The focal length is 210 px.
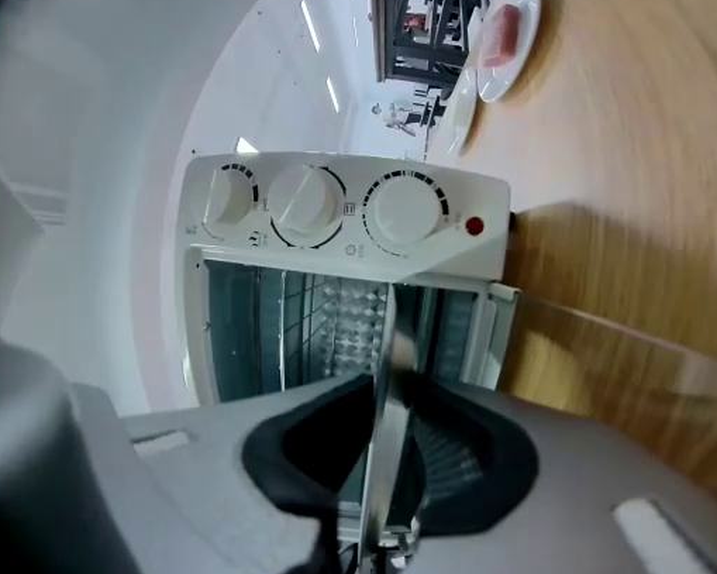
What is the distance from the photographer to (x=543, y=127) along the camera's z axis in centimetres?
9.8

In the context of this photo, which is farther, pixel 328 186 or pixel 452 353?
pixel 452 353

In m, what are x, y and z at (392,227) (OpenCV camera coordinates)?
(0.019, -0.033, 0.115)

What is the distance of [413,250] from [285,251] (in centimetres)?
8.3

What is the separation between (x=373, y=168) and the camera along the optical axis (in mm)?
125

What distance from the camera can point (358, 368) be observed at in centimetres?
42.4

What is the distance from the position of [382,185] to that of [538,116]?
14.3cm

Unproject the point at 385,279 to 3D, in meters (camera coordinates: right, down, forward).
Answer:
(0.017, -0.005, 0.139)

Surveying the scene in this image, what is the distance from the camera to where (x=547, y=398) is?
0.090 meters

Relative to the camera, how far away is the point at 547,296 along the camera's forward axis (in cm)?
10.4

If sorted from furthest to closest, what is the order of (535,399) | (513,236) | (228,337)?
1. (228,337)
2. (513,236)
3. (535,399)

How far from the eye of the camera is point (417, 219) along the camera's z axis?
112 mm

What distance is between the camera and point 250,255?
14.6cm

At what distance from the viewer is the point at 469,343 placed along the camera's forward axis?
5.60 inches

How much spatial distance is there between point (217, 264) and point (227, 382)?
118 mm

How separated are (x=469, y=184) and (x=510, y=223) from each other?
0.069 metres

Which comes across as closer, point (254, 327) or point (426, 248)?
point (426, 248)

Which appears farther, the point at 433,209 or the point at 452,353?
the point at 452,353

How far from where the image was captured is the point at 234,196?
0.127 meters

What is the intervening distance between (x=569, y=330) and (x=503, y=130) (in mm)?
207

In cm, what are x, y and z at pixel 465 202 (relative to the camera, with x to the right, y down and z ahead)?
(6.8, -5.5, 11.9)

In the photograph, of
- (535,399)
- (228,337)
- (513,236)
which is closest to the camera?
(535,399)

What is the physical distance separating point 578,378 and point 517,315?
0.070m
